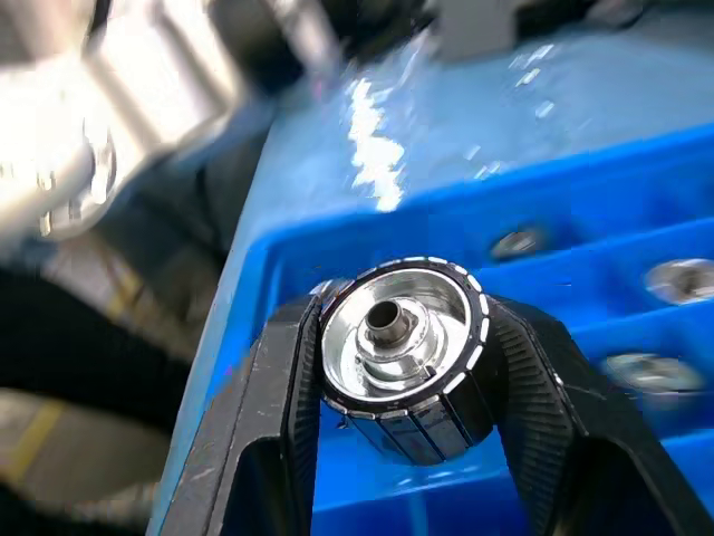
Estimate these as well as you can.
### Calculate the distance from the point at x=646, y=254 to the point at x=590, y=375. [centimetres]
The distance is about 15.5 centimeters.

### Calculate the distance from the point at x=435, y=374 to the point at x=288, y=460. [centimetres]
The distance is about 2.8 centimeters.

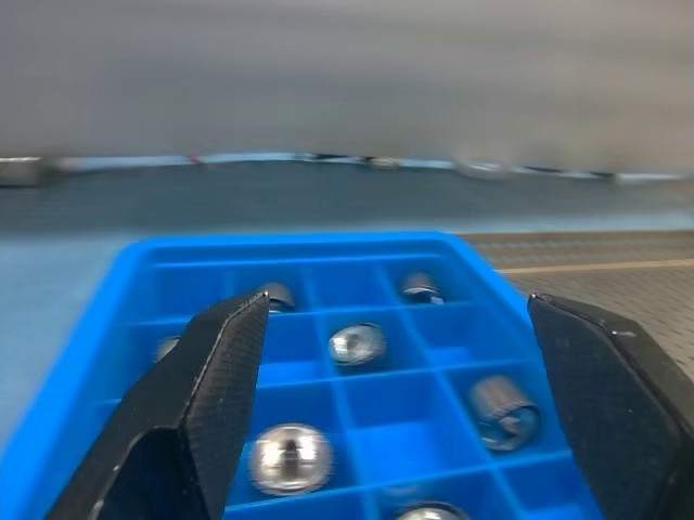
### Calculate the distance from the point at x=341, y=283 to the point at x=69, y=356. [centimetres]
The distance is about 16.8 centimeters.

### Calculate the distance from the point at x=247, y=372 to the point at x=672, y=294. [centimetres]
The distance is about 43.1 centimeters.

